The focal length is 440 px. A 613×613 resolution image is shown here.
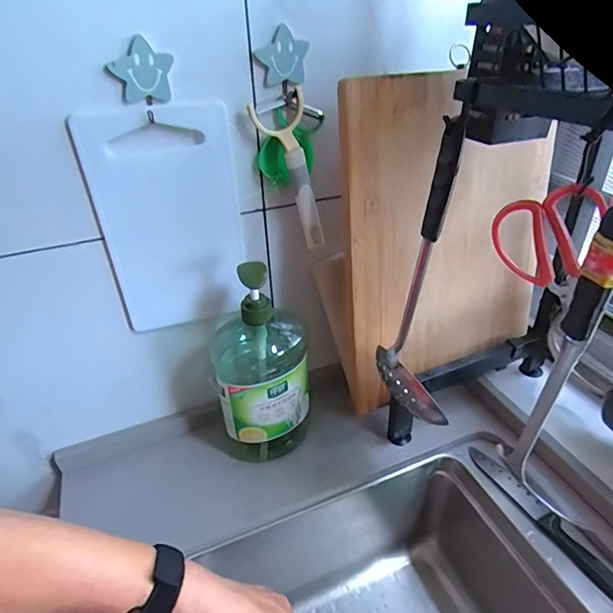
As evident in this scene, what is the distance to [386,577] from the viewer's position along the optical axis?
658 millimetres

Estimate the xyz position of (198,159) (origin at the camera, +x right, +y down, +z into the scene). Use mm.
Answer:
(-115, -157, 471)

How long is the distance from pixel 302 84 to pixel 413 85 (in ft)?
0.381

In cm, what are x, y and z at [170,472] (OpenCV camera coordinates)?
(-19.2, 23.5, 62.5)

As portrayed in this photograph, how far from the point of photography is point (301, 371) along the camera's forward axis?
550 millimetres

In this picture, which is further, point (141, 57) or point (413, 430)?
point (413, 430)

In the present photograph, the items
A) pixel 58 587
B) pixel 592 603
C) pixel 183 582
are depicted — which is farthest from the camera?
pixel 592 603

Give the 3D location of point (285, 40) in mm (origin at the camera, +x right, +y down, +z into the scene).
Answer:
(-21, -270, 449)

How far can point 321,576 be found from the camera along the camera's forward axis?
636mm

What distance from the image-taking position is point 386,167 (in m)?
0.480

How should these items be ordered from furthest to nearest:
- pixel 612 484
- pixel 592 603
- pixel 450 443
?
pixel 450 443 > pixel 612 484 > pixel 592 603

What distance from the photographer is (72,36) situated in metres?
0.347

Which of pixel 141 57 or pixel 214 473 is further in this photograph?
pixel 214 473

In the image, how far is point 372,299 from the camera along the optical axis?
0.524 m

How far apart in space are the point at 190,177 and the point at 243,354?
23.3 centimetres

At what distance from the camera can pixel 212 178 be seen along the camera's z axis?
1.603ft

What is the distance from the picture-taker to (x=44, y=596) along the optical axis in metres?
0.293

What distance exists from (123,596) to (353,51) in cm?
55.4

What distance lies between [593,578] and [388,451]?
25.3cm

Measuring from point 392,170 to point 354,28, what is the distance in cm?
16.5

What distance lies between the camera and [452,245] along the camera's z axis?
0.553m

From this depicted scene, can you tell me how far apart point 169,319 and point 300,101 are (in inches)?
11.60
